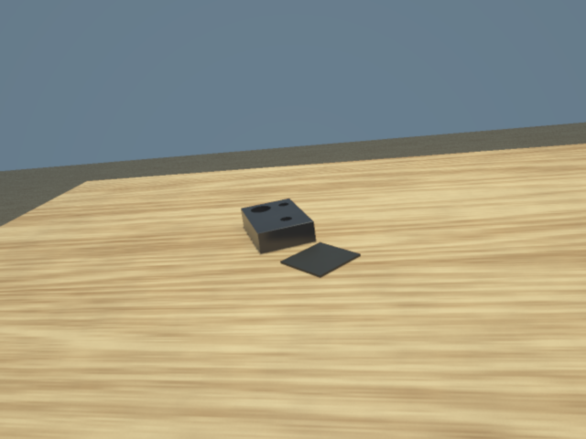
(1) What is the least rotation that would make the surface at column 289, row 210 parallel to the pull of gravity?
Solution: roughly 89 degrees
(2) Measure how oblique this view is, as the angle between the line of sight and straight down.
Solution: roughly 70 degrees
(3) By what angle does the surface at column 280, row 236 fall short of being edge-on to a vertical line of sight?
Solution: roughly 0 degrees
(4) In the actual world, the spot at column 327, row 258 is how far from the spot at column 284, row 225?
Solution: roughly 6.4 centimetres
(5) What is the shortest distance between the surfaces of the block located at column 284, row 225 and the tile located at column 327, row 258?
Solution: roughly 0.9 centimetres
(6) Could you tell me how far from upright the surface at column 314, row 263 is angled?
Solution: roughly 90 degrees
